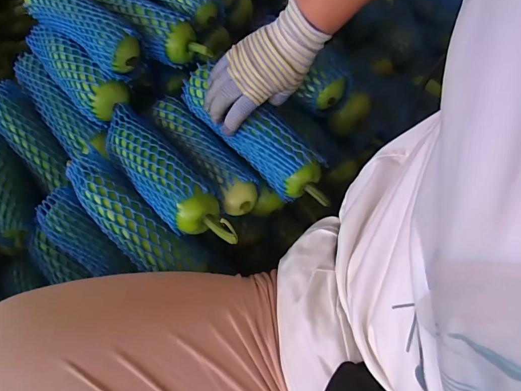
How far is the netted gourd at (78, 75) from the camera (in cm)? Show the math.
Endpoints: (33, 28), (114, 109)
Physical size ≈ 18.0 cm
Apparent size = √((114 − 33)² + (109 − 28)²) = 115 px
Focal length ≈ 350 px
Distance from the camera = focal length × physical size ÷ apparent size = 350 × 18.0 ÷ 115 = 54.8 cm
